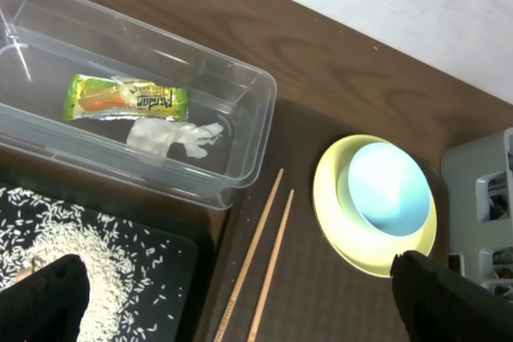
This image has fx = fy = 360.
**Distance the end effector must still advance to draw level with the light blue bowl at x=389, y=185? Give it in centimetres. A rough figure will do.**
Approx. 34 cm.

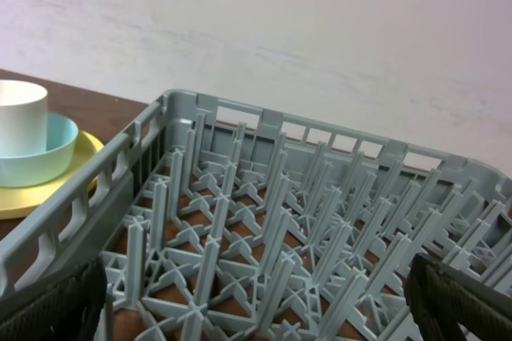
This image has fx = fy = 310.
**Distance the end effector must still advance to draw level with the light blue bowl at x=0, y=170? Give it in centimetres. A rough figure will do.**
Approx. 20 cm.

